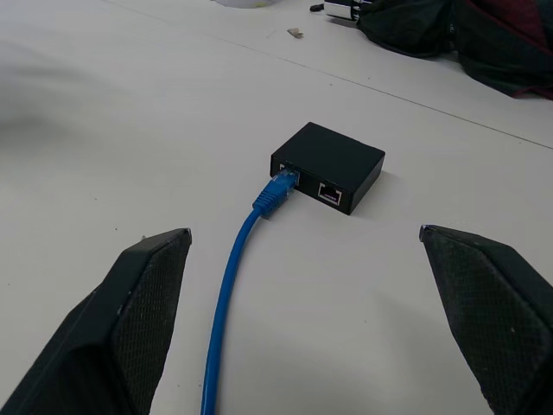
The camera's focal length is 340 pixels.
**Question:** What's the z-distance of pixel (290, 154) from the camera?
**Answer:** Pixel (290, 154) appears at a camera distance of 21.1 centimetres.

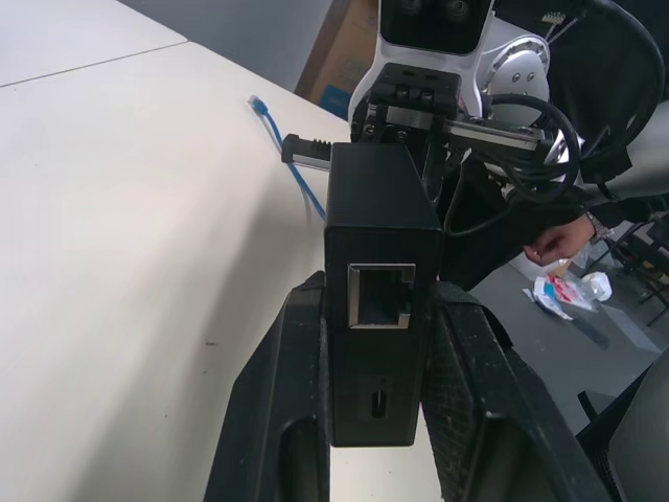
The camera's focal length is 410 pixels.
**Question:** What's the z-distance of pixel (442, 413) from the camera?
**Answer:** Pixel (442, 413) appears at a camera distance of 7.3 centimetres.

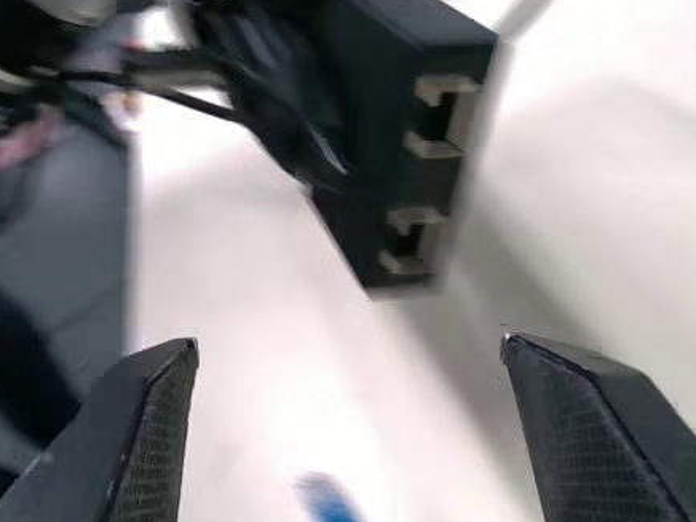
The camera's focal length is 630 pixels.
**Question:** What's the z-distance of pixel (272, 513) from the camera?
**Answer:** Pixel (272, 513) appears at a camera distance of 20.8 centimetres.

